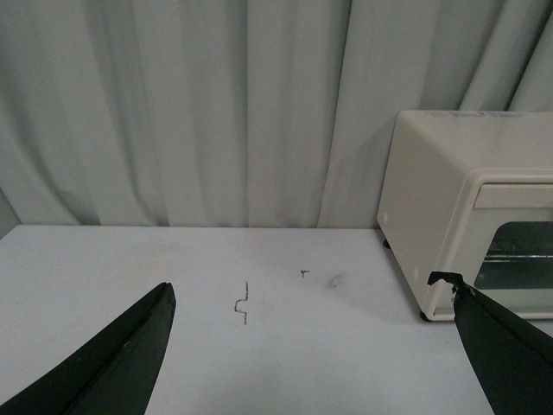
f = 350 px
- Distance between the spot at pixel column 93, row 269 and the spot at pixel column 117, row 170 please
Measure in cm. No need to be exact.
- 15 centimetres
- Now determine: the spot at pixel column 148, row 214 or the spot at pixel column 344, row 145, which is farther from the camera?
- the spot at pixel column 148, row 214
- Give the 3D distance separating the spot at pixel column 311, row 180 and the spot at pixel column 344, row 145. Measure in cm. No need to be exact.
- 7 centimetres
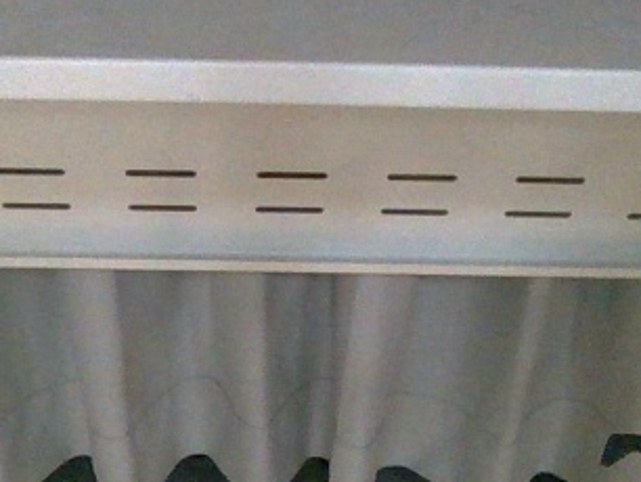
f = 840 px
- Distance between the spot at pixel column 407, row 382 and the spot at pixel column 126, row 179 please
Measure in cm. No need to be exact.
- 38 centimetres
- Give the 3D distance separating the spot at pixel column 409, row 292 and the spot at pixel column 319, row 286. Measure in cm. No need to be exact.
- 8 centimetres
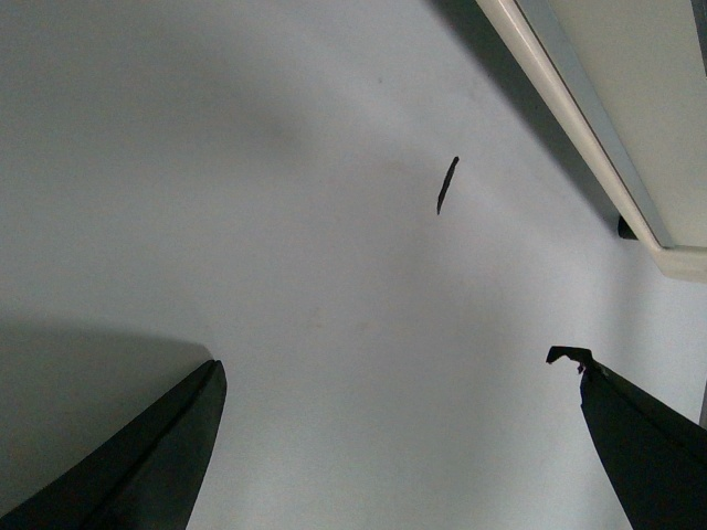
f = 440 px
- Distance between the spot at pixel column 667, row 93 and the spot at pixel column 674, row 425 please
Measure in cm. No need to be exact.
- 11 centimetres
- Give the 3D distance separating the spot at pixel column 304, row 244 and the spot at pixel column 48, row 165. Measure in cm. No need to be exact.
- 6 centimetres
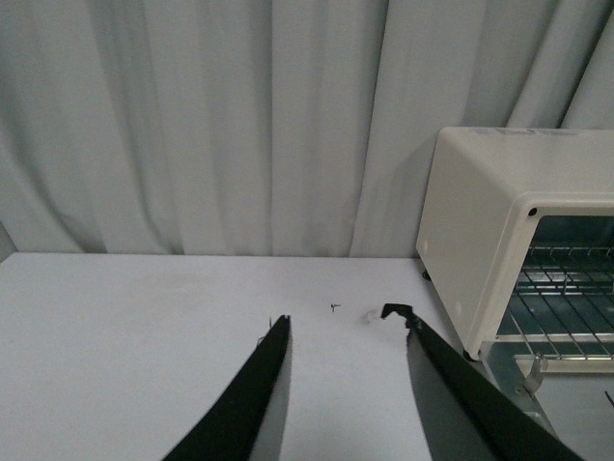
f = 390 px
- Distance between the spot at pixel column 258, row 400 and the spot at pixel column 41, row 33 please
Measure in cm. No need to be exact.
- 50 centimetres
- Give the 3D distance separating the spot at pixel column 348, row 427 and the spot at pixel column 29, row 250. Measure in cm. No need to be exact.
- 53 centimetres
